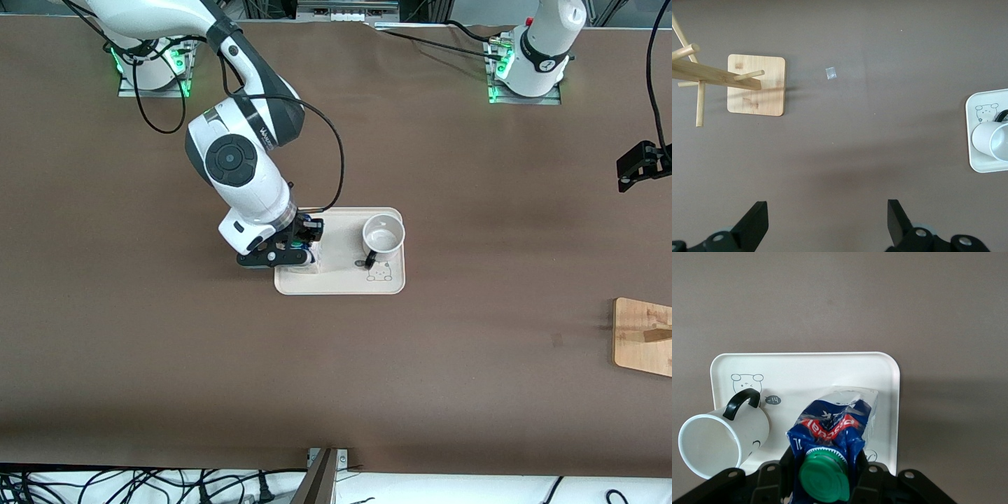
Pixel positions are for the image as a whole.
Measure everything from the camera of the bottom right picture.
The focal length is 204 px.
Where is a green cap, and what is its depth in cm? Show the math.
Pixel: (824, 480)
Endpoints: (798, 476), (846, 476)
Apparent span = 846 − 798 = 48 px
Real span ≈ 3.0 cm
Distance from the camera = focal length × real span / apparent span = 204 × 3.0 / 48 = 12.8 cm
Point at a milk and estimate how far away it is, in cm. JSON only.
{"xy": [832, 433], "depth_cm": 13.4}
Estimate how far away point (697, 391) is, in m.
0.361
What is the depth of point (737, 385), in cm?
34.5
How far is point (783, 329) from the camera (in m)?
0.318
